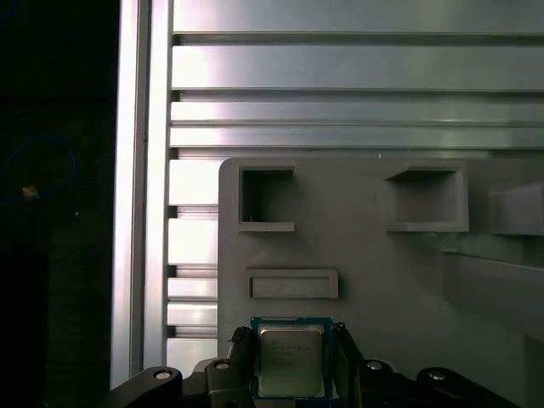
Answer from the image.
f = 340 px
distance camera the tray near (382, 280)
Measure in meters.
0.216 metres
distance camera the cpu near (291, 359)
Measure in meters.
0.145 metres
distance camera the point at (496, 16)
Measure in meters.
0.231 metres
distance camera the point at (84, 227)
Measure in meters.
1.083 metres
